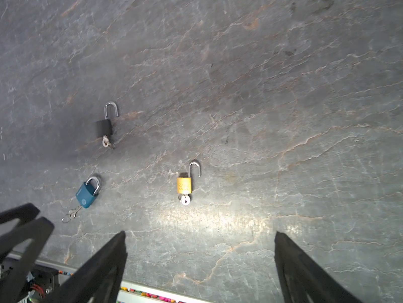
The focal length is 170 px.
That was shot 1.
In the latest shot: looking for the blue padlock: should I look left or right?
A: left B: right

A

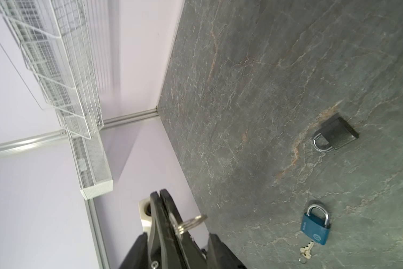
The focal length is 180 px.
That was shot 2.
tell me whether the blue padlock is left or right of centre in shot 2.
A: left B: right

B

